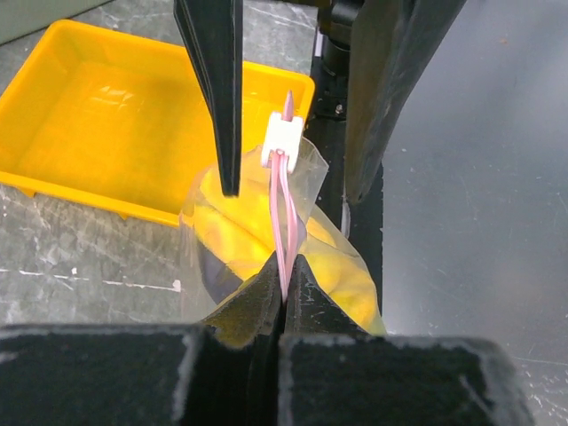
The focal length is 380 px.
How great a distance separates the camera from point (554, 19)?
0.67 metres

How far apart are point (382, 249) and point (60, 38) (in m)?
0.53

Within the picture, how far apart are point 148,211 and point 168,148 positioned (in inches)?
5.29

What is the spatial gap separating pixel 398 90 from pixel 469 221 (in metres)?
0.45

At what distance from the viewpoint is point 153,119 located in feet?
1.82

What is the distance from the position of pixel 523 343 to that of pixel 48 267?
583 millimetres

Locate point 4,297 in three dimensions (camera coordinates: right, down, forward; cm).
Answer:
(-32.3, 9.8, 45.9)

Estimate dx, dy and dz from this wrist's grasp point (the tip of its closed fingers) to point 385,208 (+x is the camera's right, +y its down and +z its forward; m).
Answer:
(0.135, -0.025, 0.361)

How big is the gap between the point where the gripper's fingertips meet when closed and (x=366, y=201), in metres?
0.38

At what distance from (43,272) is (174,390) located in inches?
20.60

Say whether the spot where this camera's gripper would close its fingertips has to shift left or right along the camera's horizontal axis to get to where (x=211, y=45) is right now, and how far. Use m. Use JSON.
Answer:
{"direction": "left", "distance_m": 0.022}

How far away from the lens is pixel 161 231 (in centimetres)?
49.4

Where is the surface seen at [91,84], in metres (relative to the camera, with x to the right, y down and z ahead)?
(-0.280, -0.187, 0.575)

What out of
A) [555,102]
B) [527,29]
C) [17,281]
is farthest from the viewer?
[527,29]

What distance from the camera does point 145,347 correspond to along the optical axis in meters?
0.03

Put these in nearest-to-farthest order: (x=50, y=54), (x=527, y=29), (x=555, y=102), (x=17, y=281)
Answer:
(x=17, y=281), (x=50, y=54), (x=555, y=102), (x=527, y=29)

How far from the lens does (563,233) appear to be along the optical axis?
503 millimetres

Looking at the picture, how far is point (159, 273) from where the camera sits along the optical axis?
0.47 meters

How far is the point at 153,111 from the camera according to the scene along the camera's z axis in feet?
1.84

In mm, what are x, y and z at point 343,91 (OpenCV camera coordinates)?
(89, -181, 570)

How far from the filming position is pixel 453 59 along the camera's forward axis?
0.62m

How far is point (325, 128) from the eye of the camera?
0.56 meters

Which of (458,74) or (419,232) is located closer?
(419,232)

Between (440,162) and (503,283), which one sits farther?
(440,162)

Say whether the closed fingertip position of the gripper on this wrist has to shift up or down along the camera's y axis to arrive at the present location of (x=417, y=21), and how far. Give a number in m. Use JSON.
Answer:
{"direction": "up", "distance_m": 0.071}

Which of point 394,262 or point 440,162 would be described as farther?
point 440,162

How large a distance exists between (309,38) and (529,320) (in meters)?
0.53
